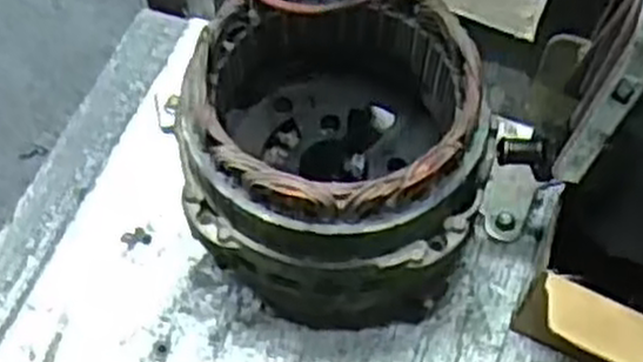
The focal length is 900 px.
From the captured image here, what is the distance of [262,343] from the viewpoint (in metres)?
0.431

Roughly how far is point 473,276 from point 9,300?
0.231 m

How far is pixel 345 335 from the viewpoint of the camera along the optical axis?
17.12 inches

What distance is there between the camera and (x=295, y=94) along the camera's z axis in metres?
0.445

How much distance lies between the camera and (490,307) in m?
0.443

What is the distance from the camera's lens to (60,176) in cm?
48.5

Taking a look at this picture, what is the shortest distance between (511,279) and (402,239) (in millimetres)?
111

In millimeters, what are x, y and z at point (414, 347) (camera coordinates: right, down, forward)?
(45, 81, 432)

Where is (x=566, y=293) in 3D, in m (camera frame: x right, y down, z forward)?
(0.103, 0.047, 0.375)

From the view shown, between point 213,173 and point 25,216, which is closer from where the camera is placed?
point 213,173

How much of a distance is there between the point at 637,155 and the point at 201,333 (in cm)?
21.6

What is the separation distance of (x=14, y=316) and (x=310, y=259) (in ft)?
0.561

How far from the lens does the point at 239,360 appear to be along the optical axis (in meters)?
0.427

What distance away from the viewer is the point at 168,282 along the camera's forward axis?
17.57 inches

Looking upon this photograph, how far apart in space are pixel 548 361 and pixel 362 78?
0.165 metres

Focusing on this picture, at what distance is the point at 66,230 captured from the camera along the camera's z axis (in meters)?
0.465

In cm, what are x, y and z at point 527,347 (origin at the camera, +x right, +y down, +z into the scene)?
(10.0, 8.1, 43.3)

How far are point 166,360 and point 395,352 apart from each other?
0.361 feet

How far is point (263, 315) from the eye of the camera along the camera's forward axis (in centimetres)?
43.8

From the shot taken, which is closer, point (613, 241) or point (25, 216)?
point (613, 241)
